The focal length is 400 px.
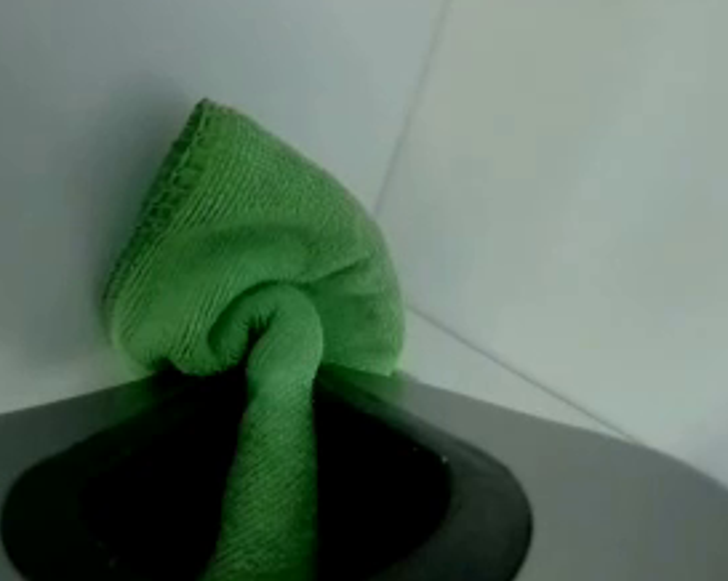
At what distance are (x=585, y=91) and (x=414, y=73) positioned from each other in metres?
0.070

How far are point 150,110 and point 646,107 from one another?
0.177 m

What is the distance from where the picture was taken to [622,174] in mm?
154

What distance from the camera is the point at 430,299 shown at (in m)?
0.206

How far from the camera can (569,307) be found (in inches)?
7.33

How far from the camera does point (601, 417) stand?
0.200m

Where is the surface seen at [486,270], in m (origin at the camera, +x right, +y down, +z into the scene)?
(0.057, -0.008, 0.190)

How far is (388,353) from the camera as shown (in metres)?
0.127

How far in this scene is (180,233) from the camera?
9.1 cm

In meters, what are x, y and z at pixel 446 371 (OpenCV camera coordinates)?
(0.042, 0.041, 0.213)

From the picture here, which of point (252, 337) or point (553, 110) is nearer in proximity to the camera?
point (252, 337)

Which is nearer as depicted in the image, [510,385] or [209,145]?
[209,145]

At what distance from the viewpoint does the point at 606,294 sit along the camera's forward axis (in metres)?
0.178

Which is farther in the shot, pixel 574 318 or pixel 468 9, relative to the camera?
pixel 574 318

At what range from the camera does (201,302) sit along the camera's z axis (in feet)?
0.323

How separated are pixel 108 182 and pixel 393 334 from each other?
0.089 m

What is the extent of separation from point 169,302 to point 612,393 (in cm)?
20.5
